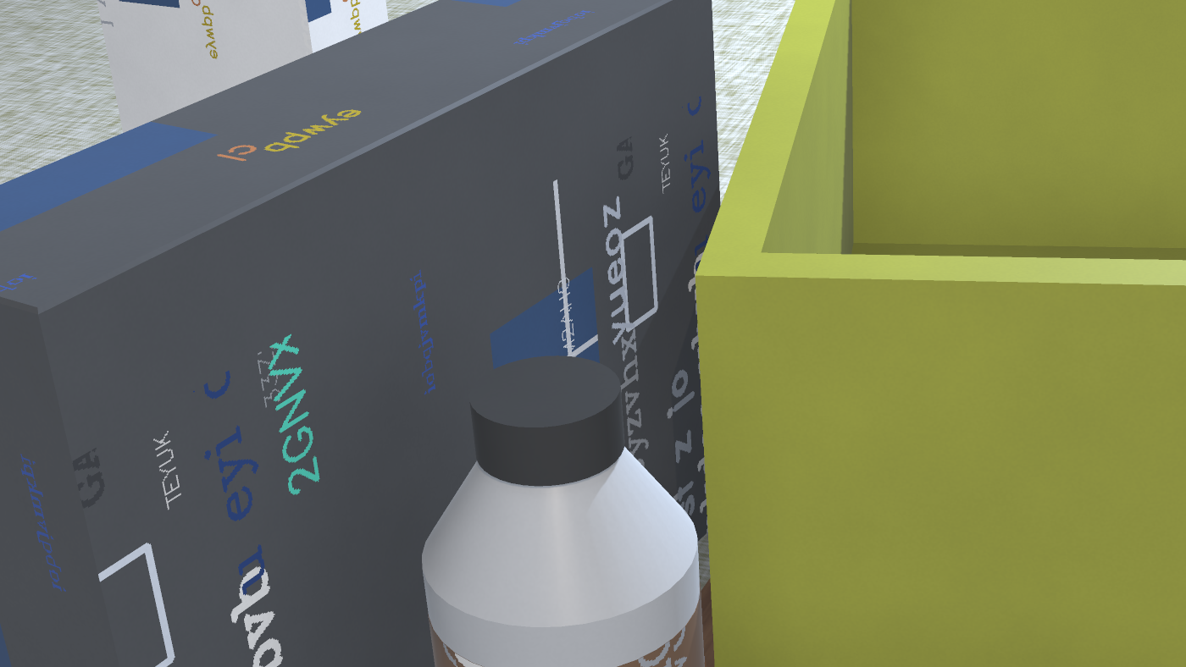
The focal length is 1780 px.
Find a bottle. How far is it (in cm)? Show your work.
Position in the image: (560, 535)
Edge pixels: (445, 511), (685, 511)
Span in pixels = 685 − 445 = 240 px
Real span ≈ 4.9 cm
Depth = focal length × real span / span in pixels = 1780 × 4.9 / 240 = 36.3 cm
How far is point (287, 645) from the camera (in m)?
0.372
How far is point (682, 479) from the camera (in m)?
0.500
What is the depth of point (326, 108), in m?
0.386
